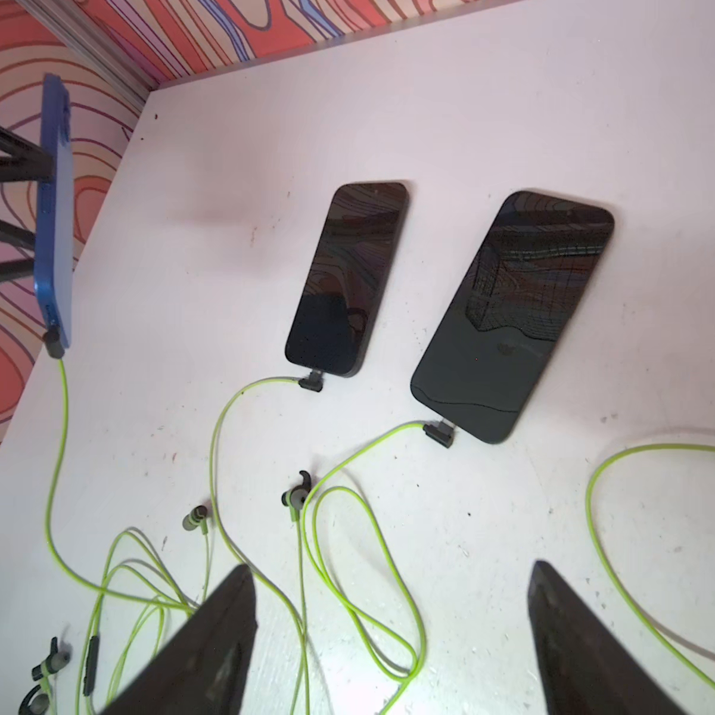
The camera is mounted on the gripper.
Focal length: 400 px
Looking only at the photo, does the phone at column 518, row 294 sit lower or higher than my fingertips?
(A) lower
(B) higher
B
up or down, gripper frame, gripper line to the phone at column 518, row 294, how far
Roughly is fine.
8 mm up
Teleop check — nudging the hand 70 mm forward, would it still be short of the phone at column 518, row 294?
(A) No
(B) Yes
B
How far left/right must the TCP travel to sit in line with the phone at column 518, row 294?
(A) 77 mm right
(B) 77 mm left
A
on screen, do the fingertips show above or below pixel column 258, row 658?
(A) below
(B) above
B
